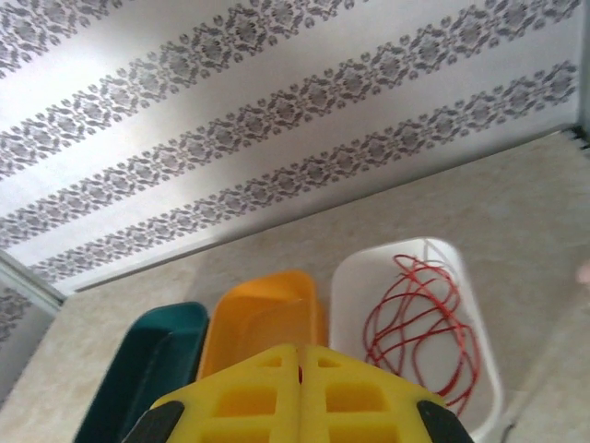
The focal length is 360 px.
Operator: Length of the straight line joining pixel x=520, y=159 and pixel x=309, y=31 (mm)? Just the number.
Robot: 392
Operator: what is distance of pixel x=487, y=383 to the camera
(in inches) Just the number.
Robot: 14.9
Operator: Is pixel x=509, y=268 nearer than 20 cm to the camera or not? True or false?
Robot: False
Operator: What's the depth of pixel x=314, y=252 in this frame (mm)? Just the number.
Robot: 636
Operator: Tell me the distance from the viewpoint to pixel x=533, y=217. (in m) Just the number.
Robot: 0.500
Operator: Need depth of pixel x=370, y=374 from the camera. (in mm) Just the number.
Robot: 73
